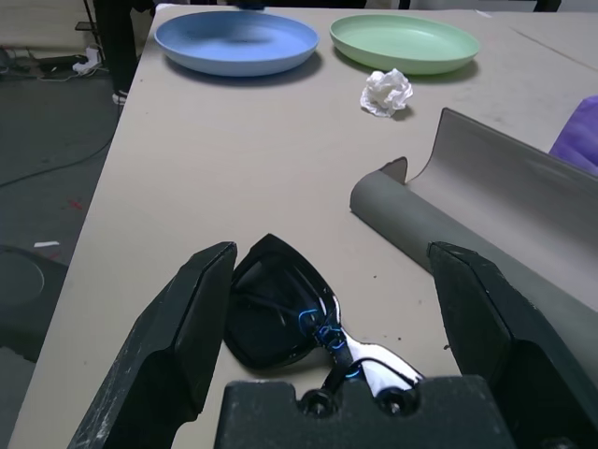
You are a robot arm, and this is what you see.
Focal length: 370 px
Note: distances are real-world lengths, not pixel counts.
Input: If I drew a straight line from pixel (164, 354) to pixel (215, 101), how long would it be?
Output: 317mm
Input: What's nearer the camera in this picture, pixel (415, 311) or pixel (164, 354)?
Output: Pixel (164, 354)
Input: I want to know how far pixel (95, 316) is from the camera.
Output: 176mm
